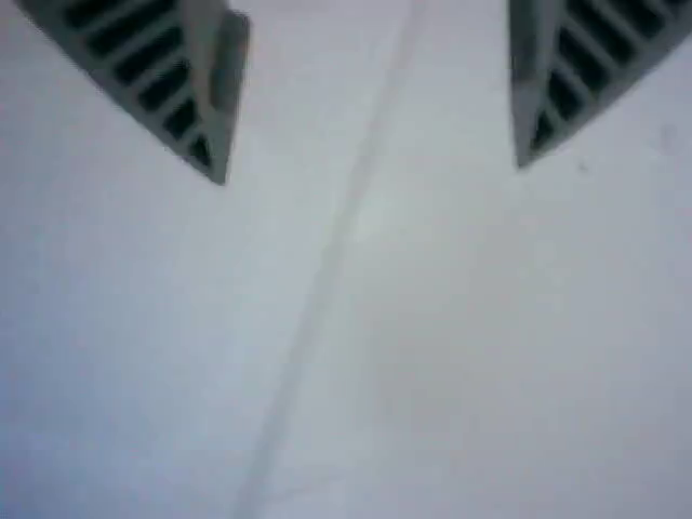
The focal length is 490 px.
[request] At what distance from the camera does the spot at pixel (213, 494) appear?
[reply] approximately 178 millimetres
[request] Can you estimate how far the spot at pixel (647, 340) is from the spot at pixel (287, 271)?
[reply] approximately 121 millimetres
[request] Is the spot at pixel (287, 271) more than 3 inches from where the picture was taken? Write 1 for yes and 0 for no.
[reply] 1
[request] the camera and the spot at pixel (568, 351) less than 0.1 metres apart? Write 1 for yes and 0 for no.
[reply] 0
